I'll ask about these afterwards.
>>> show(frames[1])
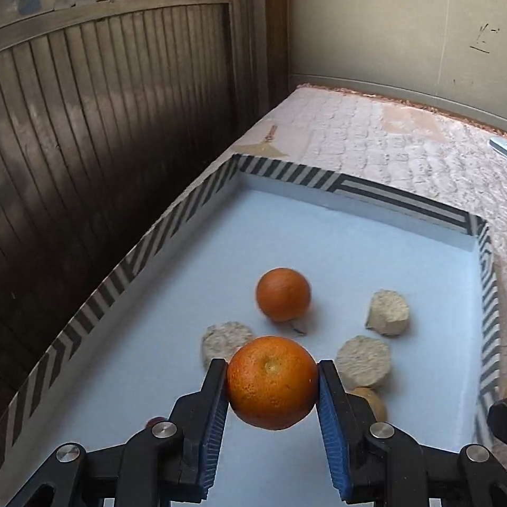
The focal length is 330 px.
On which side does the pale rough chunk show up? Right
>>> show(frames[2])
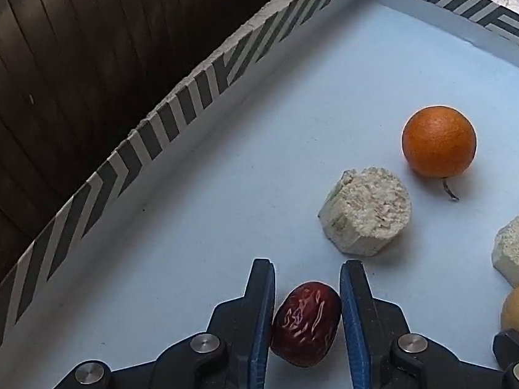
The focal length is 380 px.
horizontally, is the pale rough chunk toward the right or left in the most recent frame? Right
